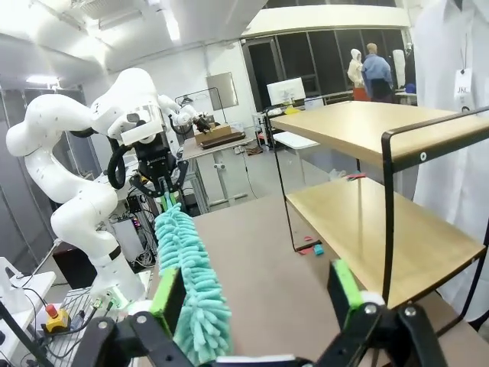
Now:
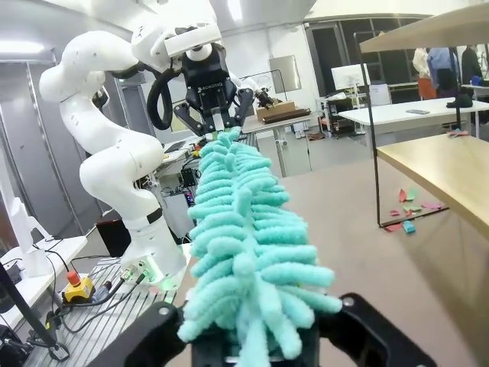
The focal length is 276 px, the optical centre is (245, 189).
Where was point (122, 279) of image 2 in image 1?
[95, 308]
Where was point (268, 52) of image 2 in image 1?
[205, 70]
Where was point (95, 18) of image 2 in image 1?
[41, 46]
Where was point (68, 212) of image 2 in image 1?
[21, 241]
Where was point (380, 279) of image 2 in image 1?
[293, 293]
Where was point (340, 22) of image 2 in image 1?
[276, 37]
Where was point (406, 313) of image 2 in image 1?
[310, 316]
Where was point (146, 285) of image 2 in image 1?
[115, 311]
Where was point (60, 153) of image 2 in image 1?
[9, 182]
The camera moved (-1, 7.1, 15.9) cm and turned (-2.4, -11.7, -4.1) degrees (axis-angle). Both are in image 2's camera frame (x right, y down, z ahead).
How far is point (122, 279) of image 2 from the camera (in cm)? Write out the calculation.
Match in image 1: (95, 308)
Lens distortion: too large to triangulate
Depth by eye ≈ 67.1 cm
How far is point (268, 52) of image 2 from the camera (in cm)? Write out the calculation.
Match in image 1: (205, 70)
Lens distortion: too large to triangulate
Depth by eye ≈ 553.7 cm
